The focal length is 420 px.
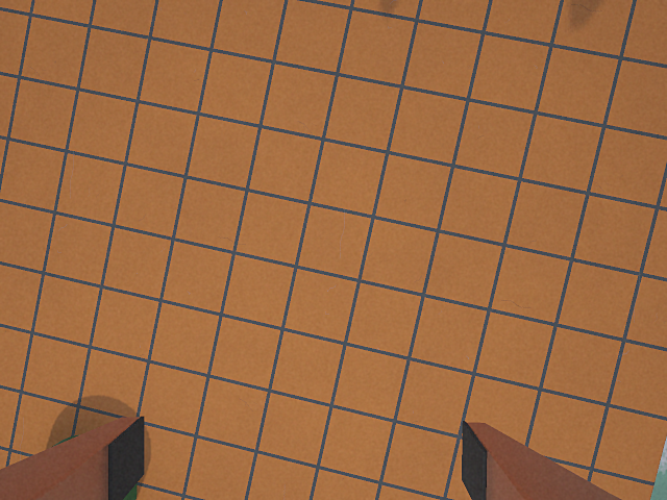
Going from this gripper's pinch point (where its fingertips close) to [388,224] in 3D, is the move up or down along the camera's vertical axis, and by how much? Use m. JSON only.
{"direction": "up", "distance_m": 0.072}

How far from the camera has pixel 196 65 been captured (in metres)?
0.251

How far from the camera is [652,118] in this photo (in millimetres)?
235

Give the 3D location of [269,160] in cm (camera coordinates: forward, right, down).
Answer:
(25.0, -3.8, -5.2)

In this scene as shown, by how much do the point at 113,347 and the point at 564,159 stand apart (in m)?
0.288

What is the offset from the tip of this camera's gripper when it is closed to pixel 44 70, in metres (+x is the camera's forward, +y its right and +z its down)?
(0.135, -0.167, -0.167)

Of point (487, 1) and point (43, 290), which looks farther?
point (43, 290)

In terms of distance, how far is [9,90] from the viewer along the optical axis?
26.0 cm

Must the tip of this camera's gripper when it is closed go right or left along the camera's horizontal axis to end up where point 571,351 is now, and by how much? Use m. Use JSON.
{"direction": "right", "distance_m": 0.144}

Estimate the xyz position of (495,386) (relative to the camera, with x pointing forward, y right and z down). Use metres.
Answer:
(0.245, 0.093, 0.079)

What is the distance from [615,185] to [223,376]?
25.1 cm

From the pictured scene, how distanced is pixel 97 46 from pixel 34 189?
95 mm

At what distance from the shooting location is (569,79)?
9.33 inches

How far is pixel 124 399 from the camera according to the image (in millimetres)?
261

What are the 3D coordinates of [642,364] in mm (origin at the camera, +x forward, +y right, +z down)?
(239, 174, 64)

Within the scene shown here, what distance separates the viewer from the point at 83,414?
26.3 centimetres

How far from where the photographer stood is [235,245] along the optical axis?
253 millimetres

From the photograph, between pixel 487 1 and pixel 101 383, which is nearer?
pixel 487 1

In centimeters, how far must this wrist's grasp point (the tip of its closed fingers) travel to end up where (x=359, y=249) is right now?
13.9

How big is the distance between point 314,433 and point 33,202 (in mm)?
222

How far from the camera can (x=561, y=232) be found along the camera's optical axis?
24.0 cm

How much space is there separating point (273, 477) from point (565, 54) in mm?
297

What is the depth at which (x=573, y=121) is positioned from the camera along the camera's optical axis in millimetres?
237

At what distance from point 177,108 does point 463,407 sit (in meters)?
0.243
